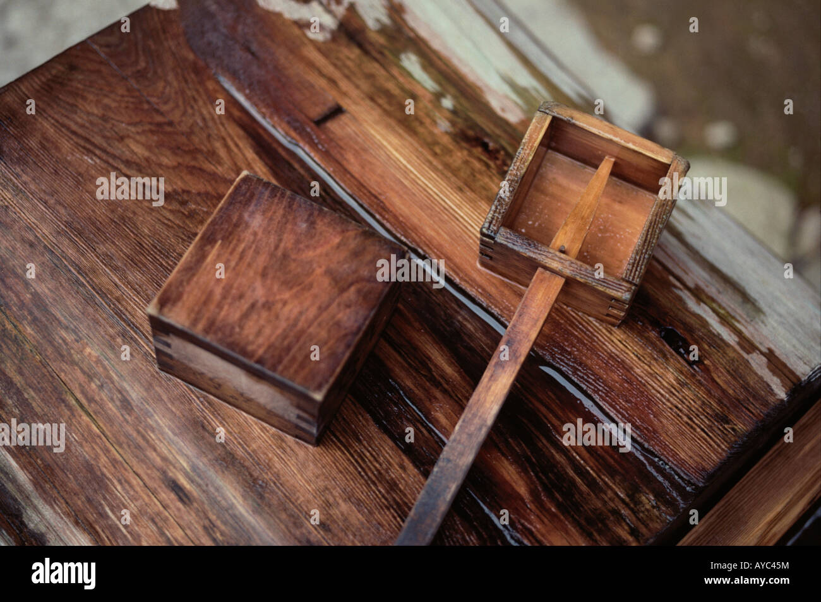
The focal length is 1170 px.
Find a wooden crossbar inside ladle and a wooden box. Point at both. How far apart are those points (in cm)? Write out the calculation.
Wooden crossbar inside ladle: pixel (500, 373), depth ≈ 54.4 cm
Wooden box: pixel (275, 306), depth ≈ 52.5 cm
Gap in the image plane ≈ 10.7 cm
Depth gap = 54.4 - 52.5 = 1.9 cm
Straight-line distance = √(gap in the image plane² + depth gap²) = √(10.7² + 1.9²) = 10.9 cm
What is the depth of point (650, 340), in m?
0.601
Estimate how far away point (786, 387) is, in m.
0.598
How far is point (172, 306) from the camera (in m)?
0.520
